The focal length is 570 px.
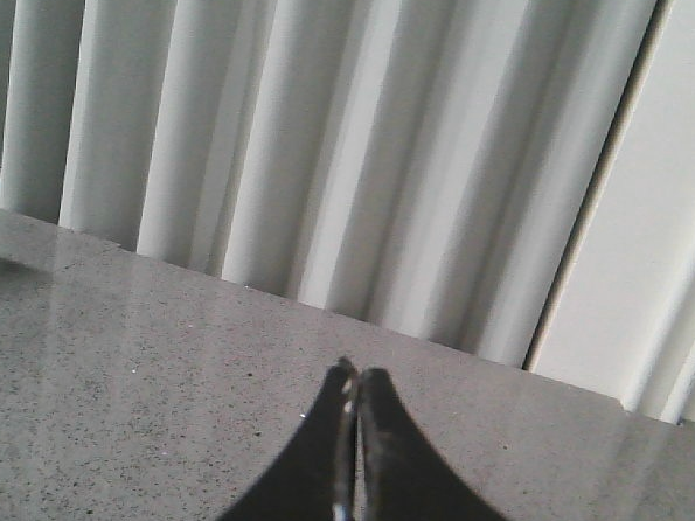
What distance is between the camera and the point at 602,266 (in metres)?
0.679

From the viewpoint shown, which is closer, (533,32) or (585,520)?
(585,520)

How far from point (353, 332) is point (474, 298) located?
0.172 meters

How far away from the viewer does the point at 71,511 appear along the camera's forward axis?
35.9cm

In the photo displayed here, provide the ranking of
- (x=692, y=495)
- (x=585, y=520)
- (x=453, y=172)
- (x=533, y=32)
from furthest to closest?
1. (x=453, y=172)
2. (x=533, y=32)
3. (x=692, y=495)
4. (x=585, y=520)

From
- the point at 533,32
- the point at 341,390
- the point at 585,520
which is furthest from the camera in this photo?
the point at 533,32

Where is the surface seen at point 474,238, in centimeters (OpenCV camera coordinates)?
(16.2, -2.8, 72.5)

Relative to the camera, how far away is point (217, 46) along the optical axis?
726mm

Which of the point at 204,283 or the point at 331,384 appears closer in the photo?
the point at 331,384

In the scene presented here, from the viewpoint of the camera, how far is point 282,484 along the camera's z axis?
0.241 ft

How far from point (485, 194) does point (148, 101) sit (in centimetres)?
46.3

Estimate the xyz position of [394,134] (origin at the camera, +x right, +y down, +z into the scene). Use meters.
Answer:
(0.059, -0.157, 0.712)

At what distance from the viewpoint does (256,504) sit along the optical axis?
69 mm

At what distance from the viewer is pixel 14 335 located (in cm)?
52.3

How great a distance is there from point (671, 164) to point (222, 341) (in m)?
0.528

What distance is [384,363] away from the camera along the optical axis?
0.653m

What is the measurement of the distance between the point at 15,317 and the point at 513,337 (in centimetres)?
55.7

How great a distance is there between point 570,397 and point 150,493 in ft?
1.631

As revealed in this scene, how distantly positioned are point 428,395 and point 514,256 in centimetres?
22.5

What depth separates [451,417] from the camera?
57.6cm

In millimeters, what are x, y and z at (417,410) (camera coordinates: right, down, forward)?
(70, 150, 572)

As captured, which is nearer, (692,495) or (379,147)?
(692,495)

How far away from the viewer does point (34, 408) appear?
0.440 m
